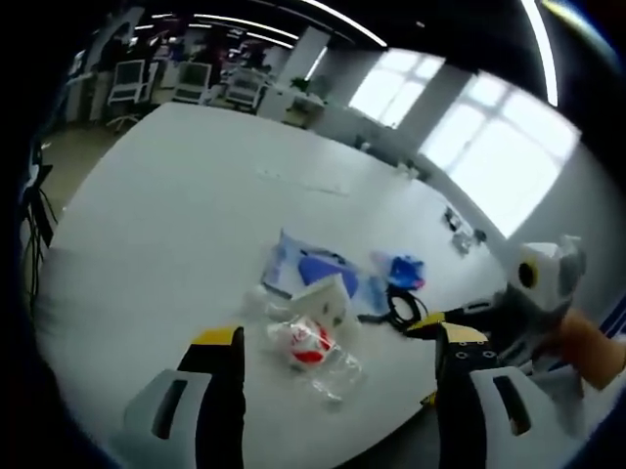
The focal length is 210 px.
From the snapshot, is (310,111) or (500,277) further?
(310,111)

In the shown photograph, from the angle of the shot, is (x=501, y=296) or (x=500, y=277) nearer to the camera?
(x=501, y=296)

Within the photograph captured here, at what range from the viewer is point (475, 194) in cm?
203.5

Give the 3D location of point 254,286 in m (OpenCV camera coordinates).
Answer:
(-0.110, 0.064, 0.273)

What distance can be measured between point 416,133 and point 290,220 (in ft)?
9.903

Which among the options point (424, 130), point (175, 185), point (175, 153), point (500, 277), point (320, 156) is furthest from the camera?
point (424, 130)

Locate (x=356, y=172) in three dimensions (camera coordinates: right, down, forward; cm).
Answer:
(9.8, -29.4, 85.4)

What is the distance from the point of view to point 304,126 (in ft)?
11.523

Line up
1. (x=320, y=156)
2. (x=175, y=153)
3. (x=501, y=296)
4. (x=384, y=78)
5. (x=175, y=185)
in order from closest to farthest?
(x=501, y=296)
(x=175, y=185)
(x=175, y=153)
(x=320, y=156)
(x=384, y=78)

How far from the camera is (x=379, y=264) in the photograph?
0.462 metres

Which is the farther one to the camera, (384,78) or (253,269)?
(384,78)

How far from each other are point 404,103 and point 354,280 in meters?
3.537

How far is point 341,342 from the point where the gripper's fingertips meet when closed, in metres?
0.129

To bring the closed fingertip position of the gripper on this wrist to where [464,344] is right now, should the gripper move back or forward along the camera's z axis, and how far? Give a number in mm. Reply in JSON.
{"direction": "back", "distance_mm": 41}

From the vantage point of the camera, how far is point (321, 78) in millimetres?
4266

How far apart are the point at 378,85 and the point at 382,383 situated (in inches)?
173.66

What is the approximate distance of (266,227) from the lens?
36.7 centimetres

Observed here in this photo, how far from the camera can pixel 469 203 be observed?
209.2 cm

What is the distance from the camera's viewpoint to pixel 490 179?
6.136 feet

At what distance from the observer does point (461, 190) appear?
2.175 meters

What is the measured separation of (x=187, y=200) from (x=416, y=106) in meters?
3.423

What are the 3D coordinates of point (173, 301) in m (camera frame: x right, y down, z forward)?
(-0.197, 0.074, 0.192)

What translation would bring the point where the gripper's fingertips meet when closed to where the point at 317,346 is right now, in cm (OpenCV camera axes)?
(-1.5, 6.1, 7.6)

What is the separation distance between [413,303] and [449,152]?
8.683 ft

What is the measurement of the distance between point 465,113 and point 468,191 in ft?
3.664

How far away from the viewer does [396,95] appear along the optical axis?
2850 millimetres

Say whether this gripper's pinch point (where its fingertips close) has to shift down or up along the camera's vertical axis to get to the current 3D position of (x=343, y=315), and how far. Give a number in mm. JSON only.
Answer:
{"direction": "down", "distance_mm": 37}
